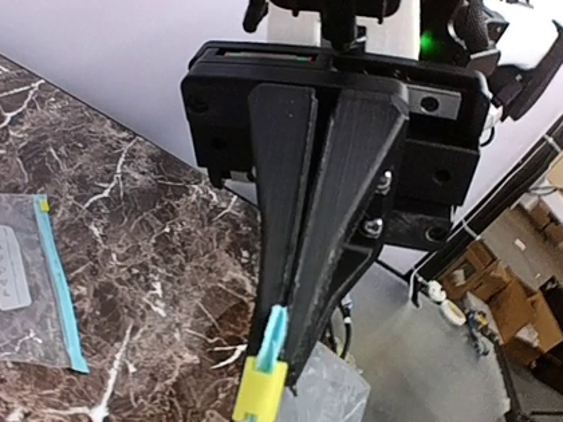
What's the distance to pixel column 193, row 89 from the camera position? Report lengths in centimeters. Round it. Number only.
14
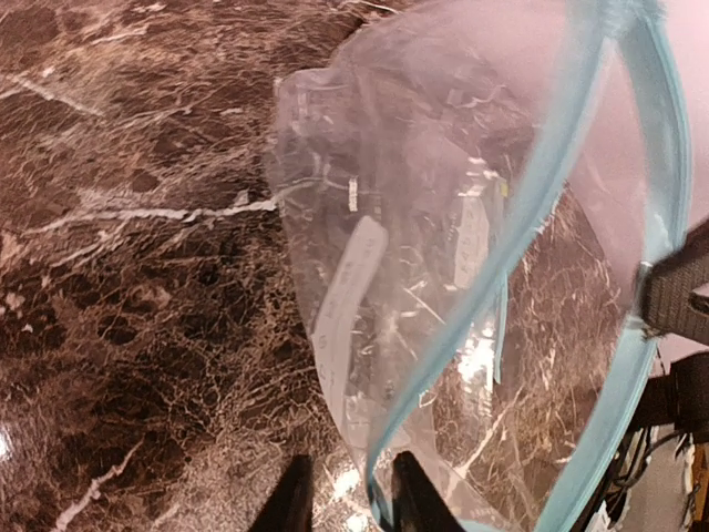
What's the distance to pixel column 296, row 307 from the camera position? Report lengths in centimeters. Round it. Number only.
21
